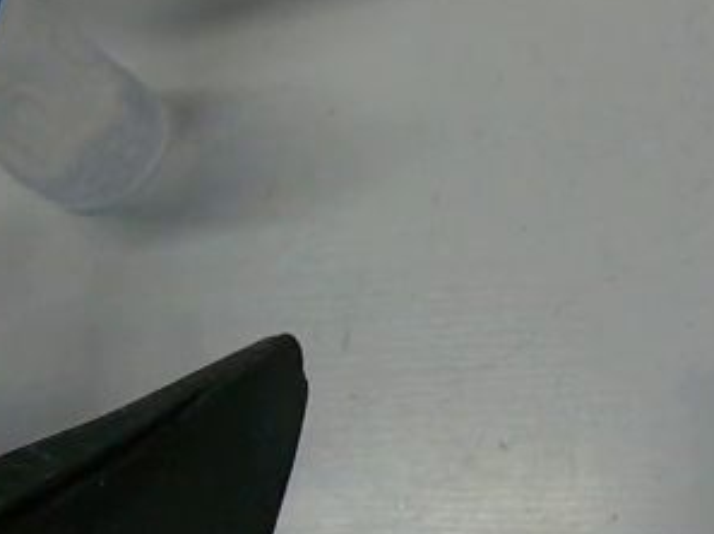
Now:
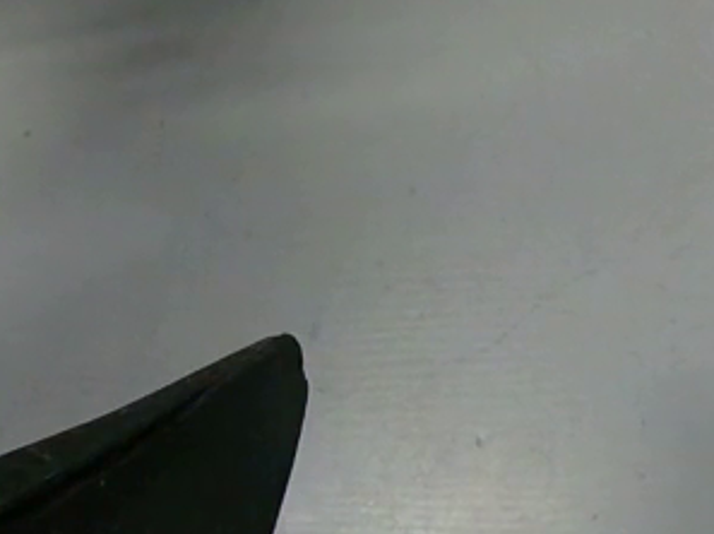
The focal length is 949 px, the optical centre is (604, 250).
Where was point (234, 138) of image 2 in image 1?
[266, 154]
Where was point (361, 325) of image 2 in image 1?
[390, 334]
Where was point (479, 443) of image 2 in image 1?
[503, 447]
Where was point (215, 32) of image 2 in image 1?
[246, 51]
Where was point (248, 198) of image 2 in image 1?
[281, 212]
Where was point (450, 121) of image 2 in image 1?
[472, 133]
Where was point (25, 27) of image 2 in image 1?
[68, 52]
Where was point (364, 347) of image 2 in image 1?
[392, 355]
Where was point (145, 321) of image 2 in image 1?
[185, 333]
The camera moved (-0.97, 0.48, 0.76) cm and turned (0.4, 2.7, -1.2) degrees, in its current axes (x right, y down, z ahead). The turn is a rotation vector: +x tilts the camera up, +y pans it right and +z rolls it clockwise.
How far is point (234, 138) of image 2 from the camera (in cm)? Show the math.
Same point in image 1: (266, 154)
Lens distortion: small
Corrected for the turn = (266, 154) rotated by (-0.4, -2.7, 1.2) degrees = (217, 151)
Shift in x = 217 − 234 = -17 px
Pixels from centre = 217 − 604 = -387 px
Depth = (focal length × move right − pixels from centre × move ahead) / shift = (949 × (-0.97) − (-387) × 0.76) / (-17) = (-920.53 − (-294.12)) / (-17) = -626.41 / (-17) = 36.8 cm
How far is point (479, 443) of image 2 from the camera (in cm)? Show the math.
Same point in image 1: (503, 447)
Lens distortion: small
Corrected for the turn = (503, 447) rotated by (-0.4, -2.7, 1.2) degrees = (453, 453)
Shift in x = 453 − 479 = -26 px
Pixels from centre = 453 − 604 = -151 px
Depth = (focal length × move right − pixels from centre × move ahead) / shift = (949 × (-0.97) − (-151) × 0.76) / (-26) = (-920.53 − (-114.76)) / (-26) = -805.77 / (-26) = 31.0 cm
